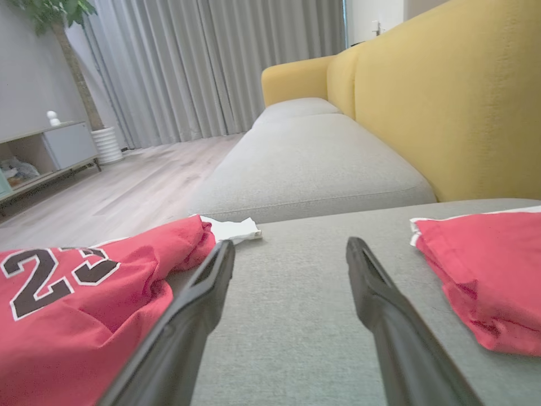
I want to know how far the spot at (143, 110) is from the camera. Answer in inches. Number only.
143.5
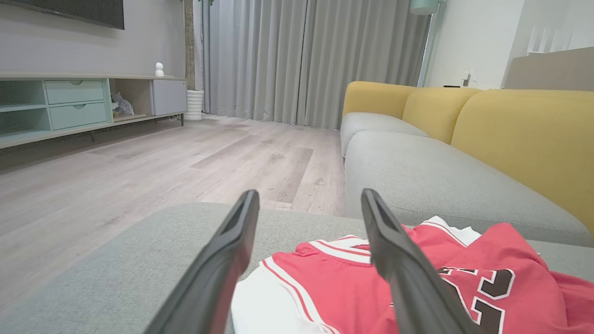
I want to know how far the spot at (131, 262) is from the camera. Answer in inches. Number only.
12.3
